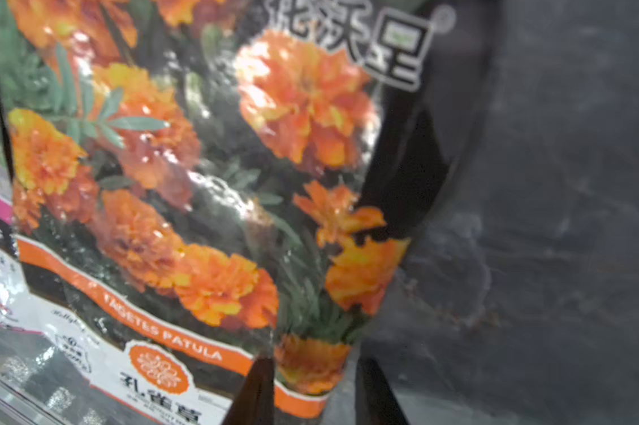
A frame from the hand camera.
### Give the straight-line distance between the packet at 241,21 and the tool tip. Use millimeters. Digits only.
81

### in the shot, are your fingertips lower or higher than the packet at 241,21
lower

